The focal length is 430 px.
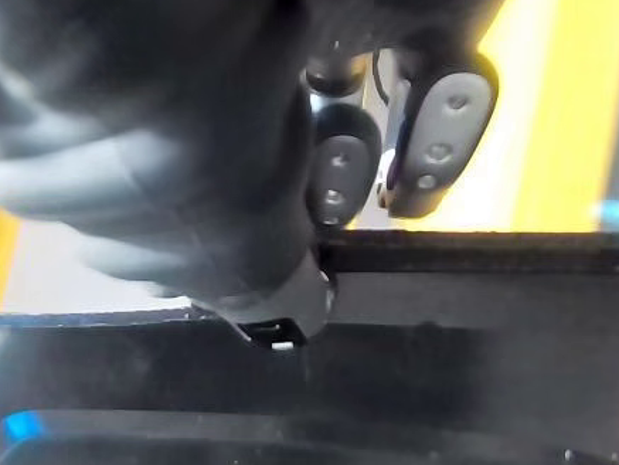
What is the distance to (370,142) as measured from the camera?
9.8 centimetres

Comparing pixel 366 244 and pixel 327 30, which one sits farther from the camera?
pixel 366 244

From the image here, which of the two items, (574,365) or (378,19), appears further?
(574,365)

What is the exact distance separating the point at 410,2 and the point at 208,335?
0.282 ft

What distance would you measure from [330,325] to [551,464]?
0.194ft

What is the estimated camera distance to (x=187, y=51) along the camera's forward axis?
1.86 inches

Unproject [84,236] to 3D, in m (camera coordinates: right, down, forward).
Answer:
(-0.034, 0.001, 0.065)

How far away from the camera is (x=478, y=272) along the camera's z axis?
0.287ft

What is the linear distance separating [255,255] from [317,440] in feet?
0.194

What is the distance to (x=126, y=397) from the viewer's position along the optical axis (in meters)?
0.113

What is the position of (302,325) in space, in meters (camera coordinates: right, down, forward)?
(-0.002, 0.020, 0.092)

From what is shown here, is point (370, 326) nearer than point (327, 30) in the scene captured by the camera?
No

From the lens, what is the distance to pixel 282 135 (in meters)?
0.065

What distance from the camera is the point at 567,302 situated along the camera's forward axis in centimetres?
8.8

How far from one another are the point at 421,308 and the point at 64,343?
90 mm

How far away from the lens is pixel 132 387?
4.43 inches

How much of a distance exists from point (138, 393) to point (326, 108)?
8.8 cm

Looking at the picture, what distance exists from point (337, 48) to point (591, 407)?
3.59 inches

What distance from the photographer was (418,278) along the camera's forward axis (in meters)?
0.090

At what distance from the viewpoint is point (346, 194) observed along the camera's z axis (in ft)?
0.328

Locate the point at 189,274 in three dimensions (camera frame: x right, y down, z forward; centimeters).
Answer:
(-2.0, 0.7, 7.2)
